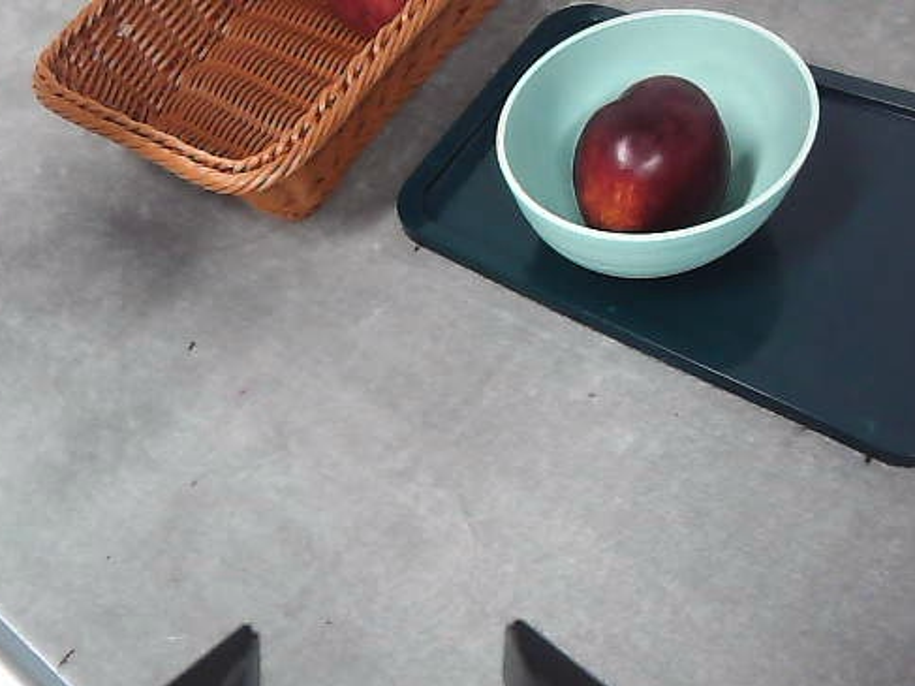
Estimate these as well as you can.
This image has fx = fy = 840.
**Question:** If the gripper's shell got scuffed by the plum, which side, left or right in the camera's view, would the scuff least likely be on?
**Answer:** left

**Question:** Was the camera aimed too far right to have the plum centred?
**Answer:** no

